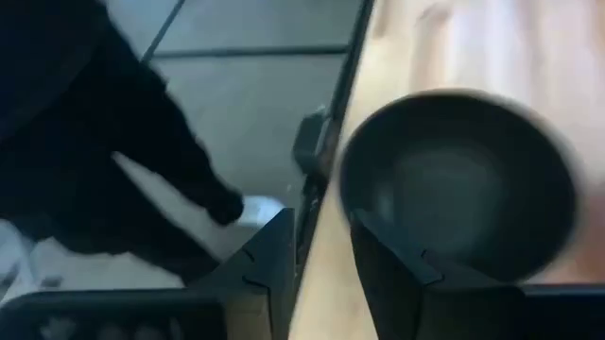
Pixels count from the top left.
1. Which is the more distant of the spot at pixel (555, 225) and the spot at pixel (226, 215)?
the spot at pixel (226, 215)
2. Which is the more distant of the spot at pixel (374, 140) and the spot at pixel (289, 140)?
the spot at pixel (289, 140)
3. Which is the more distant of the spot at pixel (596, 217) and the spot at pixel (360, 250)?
the spot at pixel (596, 217)
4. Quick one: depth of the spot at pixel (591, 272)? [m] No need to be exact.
0.22 metres
